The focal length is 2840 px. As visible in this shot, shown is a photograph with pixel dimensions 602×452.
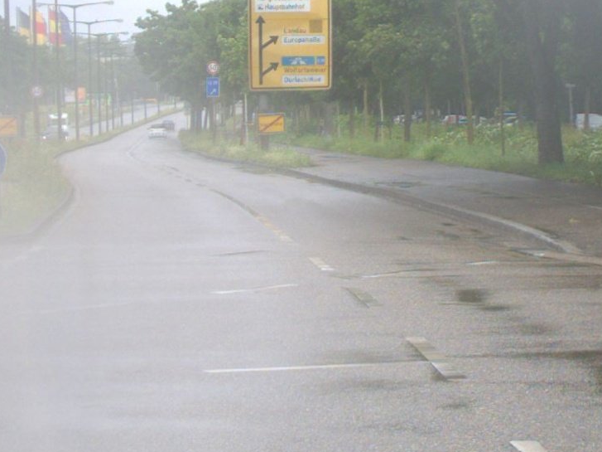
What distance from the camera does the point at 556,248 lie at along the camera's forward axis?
3400cm

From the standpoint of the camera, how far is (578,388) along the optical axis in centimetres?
1523

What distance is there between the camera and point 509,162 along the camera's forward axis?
7168 centimetres

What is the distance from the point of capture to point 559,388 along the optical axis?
15.2 m

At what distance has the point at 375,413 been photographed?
13.6 m

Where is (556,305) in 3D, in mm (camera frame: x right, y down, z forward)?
(1906, 590, 21274)

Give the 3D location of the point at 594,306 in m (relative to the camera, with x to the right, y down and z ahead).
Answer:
(2.18, 0.59, 21.28)

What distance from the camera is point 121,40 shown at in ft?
119

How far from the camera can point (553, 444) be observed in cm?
1279

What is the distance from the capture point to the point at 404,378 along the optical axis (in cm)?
1584

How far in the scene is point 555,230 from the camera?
36515mm

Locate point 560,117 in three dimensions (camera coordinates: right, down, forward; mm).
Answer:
(5817, -2421, 63949)
